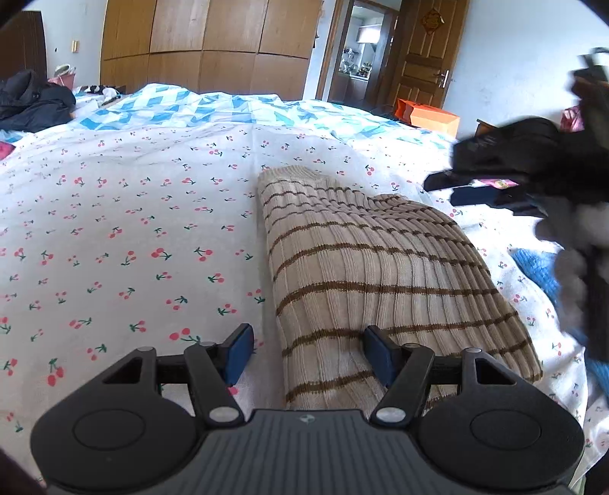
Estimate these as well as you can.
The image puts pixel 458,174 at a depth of 18.0 cm.
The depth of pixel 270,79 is 189.8 cm.
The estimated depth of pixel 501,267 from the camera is 28.5 cm.
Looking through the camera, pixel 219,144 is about 40.3 cm away.
